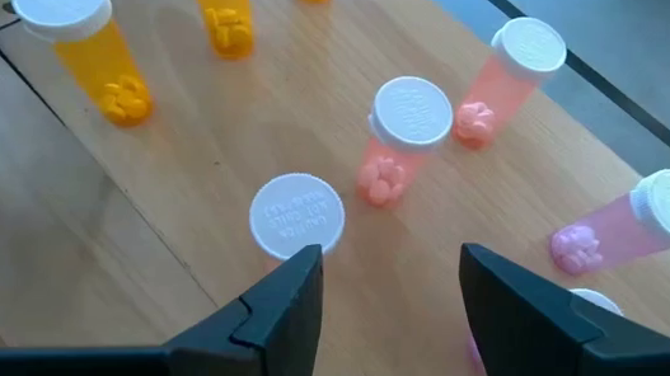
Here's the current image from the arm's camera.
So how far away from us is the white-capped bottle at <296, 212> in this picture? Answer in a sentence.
The white-capped bottle at <296, 212> lies at roughly 4.5 inches from the camera.

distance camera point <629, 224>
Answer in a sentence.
The camera is separated from point <629, 224> by 5.4 inches.

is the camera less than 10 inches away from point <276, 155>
yep

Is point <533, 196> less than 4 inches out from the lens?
nope

